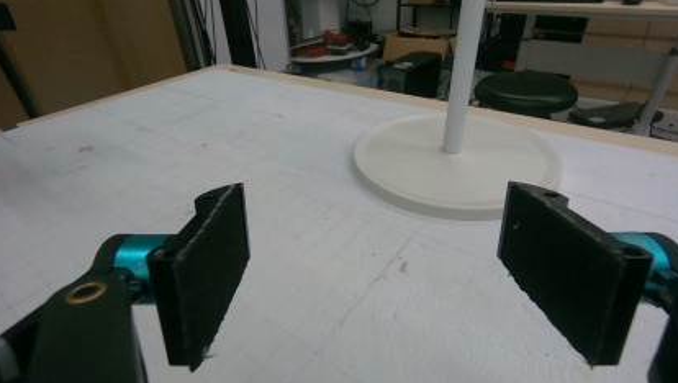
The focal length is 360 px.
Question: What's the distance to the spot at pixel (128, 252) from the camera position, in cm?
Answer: 7.5 cm.

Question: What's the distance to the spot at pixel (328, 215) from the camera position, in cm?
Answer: 31.3 cm.

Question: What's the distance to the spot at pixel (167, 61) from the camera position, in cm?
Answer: 194.4 cm.

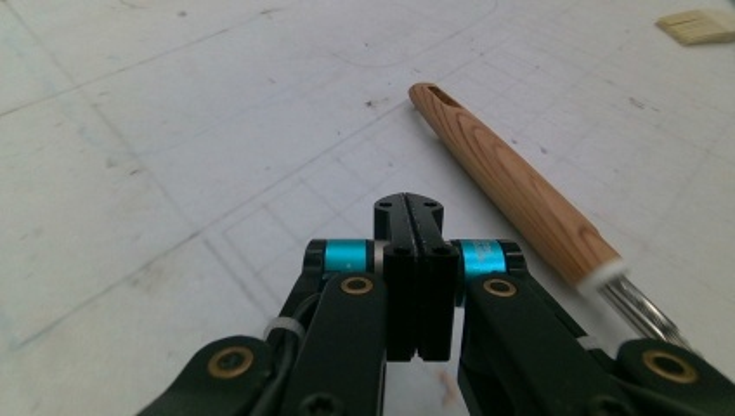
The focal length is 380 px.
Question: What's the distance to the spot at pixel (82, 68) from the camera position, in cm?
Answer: 20.9 cm.

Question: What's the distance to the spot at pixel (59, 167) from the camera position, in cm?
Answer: 16.5 cm.

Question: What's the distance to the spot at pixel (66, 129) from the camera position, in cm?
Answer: 17.9 cm.

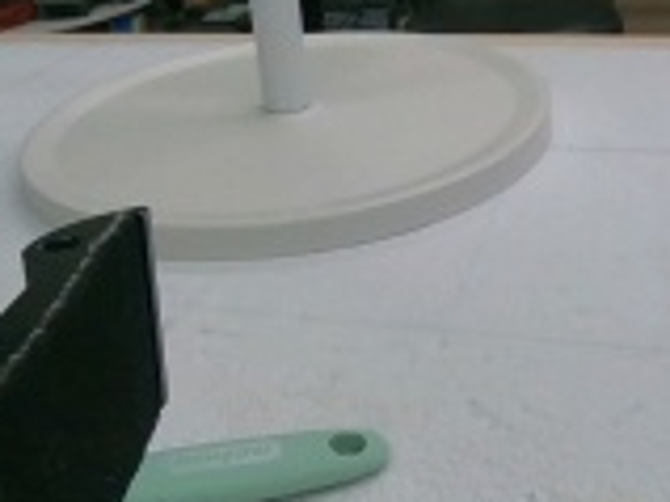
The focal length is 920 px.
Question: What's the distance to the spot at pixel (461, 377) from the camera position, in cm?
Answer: 22.1 cm.

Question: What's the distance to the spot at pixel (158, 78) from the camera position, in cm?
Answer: 42.4 cm.

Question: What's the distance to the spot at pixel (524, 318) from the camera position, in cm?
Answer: 24.1 cm.

